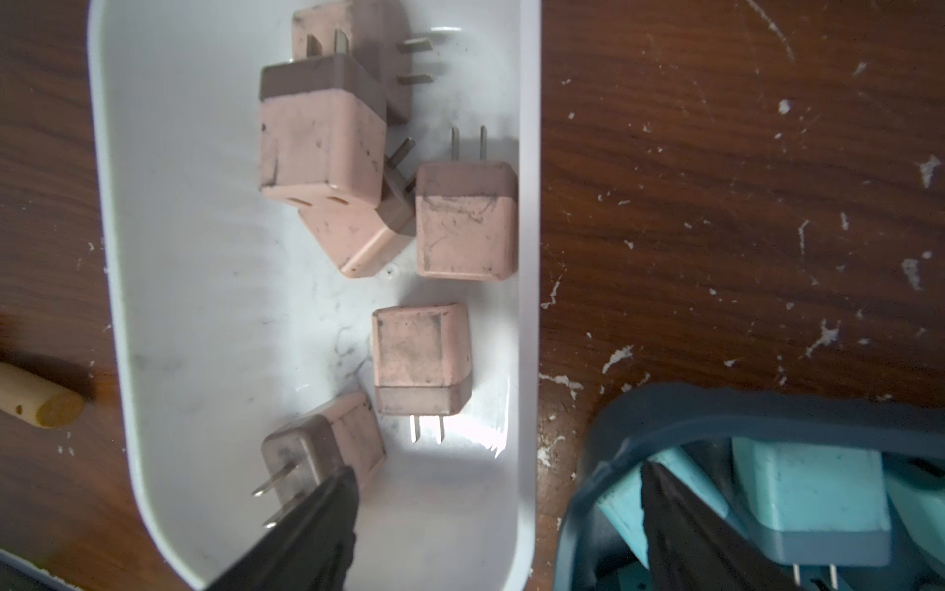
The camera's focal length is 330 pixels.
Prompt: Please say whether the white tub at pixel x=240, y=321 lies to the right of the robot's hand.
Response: No.

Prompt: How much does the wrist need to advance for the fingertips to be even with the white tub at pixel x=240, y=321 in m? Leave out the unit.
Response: 0.079

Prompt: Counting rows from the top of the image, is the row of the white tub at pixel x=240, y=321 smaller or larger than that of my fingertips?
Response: Smaller.

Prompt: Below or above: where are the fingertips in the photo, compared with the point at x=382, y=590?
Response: Above.

